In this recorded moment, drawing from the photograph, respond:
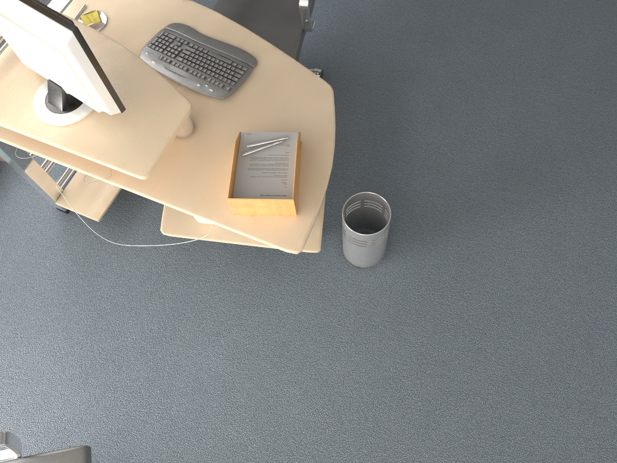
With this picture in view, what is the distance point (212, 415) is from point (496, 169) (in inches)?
71.6

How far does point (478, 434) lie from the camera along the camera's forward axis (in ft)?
7.25

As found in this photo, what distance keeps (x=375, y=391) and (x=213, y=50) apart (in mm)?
1595

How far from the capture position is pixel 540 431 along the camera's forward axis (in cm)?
220

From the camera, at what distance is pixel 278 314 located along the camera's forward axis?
8.16ft

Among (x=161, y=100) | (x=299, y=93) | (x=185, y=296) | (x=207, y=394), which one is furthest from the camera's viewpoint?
(x=185, y=296)

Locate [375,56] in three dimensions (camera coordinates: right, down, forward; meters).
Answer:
(0.39, -1.02, 3.11)

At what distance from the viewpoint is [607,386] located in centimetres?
226

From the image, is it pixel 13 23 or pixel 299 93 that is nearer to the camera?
pixel 13 23

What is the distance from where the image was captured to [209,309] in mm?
2517

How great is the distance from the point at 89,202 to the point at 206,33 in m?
1.03

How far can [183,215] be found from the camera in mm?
2422

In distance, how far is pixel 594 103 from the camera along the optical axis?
113 inches

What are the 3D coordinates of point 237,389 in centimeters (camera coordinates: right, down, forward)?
(-31, 69, 235)

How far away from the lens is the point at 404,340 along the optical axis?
239 cm

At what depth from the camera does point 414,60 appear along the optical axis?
3.08 m

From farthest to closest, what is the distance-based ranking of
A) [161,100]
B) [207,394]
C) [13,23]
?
1. [207,394]
2. [161,100]
3. [13,23]

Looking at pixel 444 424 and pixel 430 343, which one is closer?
pixel 444 424

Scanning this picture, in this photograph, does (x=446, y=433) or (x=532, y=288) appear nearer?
(x=446, y=433)

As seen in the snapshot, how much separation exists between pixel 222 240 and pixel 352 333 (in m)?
0.72

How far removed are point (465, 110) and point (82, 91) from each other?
1976 millimetres

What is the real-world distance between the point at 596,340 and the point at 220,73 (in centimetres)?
197

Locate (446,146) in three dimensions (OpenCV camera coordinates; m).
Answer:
(0.73, -0.45, 2.82)
